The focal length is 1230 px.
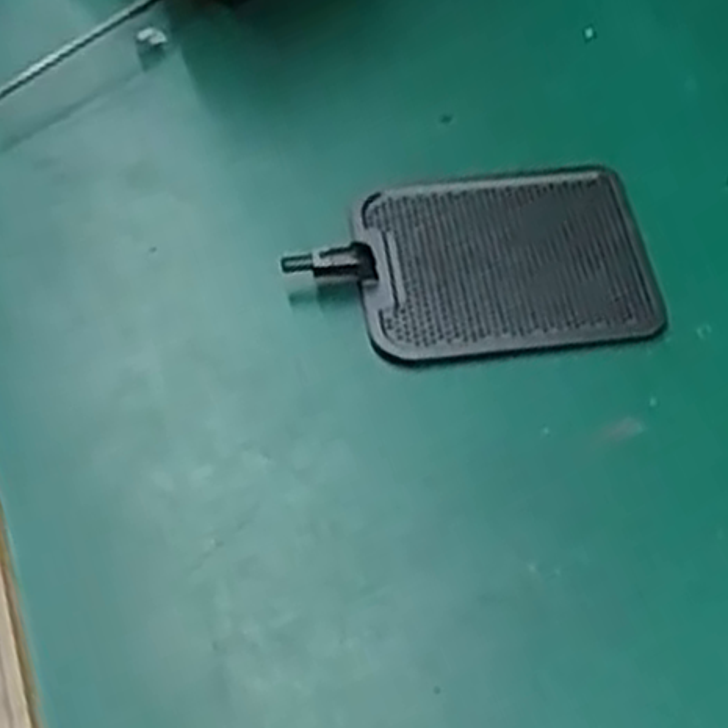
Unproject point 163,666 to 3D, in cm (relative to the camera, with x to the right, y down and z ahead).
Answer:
(-5.5, 8.3, 33.9)

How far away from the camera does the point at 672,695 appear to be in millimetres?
328

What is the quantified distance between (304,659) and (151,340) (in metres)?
0.121

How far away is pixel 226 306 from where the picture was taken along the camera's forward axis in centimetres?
41.9

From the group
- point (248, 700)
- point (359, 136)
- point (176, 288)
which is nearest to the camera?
point (248, 700)

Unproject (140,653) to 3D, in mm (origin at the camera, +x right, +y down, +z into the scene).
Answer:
(-61, 79, 340)

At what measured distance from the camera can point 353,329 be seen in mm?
409

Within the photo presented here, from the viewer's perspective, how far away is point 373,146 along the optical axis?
47.1 cm

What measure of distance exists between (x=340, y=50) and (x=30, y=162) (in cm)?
13.3

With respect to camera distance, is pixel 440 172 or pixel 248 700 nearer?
pixel 248 700

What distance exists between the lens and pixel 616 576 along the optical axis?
350mm

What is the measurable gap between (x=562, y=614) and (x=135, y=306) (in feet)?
0.567

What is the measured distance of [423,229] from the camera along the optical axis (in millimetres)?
431

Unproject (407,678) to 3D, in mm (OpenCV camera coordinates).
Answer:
(12, 86, 335)

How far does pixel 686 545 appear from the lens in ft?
1.168

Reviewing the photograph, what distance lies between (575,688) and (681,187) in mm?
203

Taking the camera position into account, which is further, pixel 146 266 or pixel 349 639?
pixel 146 266

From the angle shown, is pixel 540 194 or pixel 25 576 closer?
pixel 25 576

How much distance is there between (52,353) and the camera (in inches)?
15.62

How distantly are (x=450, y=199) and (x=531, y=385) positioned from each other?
0.274ft

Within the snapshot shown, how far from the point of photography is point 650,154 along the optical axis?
0.460m

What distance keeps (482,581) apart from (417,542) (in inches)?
0.91

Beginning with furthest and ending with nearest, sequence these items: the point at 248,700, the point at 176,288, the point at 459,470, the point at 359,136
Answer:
1. the point at 359,136
2. the point at 176,288
3. the point at 459,470
4. the point at 248,700
